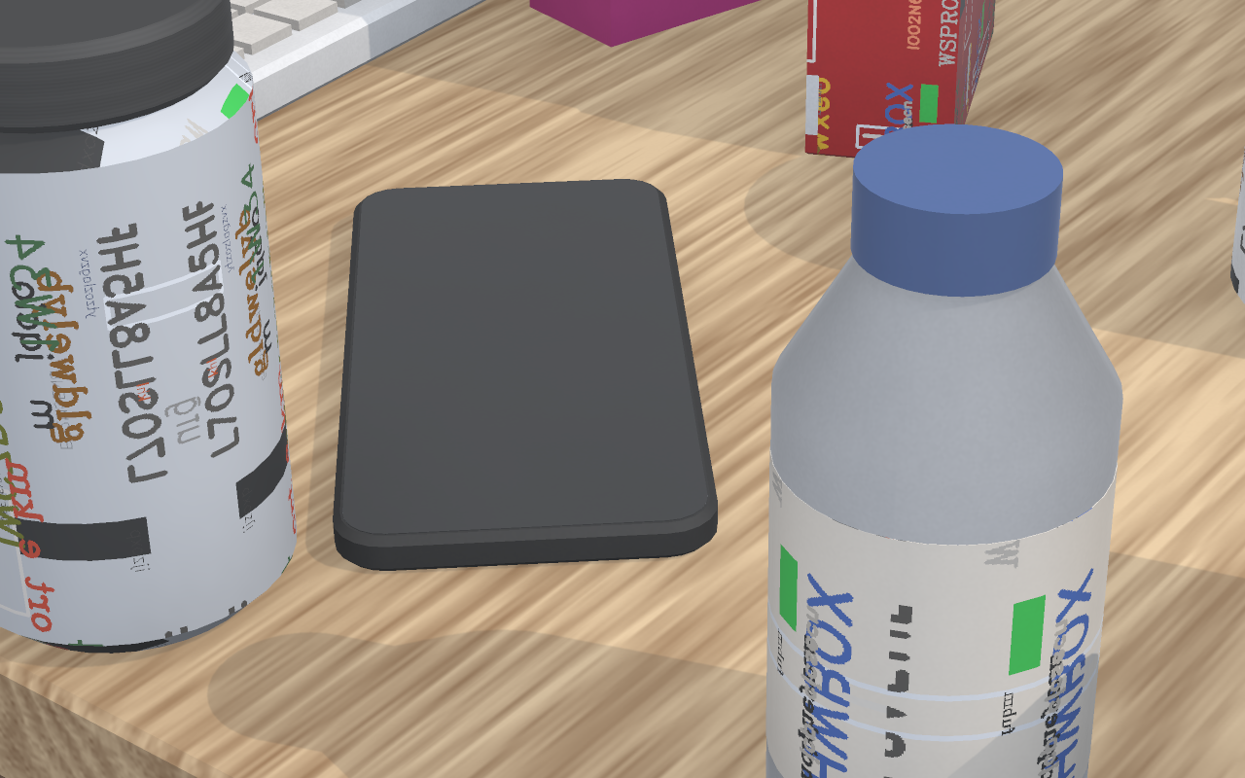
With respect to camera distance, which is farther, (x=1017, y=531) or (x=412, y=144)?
(x=412, y=144)

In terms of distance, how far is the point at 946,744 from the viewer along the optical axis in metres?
0.388

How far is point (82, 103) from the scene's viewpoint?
0.411m

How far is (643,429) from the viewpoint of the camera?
1.697ft

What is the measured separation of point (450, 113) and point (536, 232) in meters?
0.090

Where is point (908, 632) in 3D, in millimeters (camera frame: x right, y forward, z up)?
(42, 378, -36)

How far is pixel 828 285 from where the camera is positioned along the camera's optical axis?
1.924ft

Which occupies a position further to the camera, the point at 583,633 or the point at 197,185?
the point at 583,633

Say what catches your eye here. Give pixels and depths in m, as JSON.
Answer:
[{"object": "bottle", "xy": [941, 480], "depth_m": 0.364}]

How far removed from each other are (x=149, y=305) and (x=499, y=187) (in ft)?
0.639

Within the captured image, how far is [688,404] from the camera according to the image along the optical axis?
1.725 ft

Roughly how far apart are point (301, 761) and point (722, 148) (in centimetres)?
25.8

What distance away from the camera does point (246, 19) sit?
2.251 ft

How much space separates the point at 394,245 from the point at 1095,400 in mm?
251

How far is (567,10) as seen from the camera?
72.1 cm

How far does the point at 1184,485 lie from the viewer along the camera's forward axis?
511 millimetres

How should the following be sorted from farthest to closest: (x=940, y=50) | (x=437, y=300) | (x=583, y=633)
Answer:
(x=940, y=50) → (x=437, y=300) → (x=583, y=633)

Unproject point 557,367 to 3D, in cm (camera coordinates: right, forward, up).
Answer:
(-1.4, 54.0, 0.5)
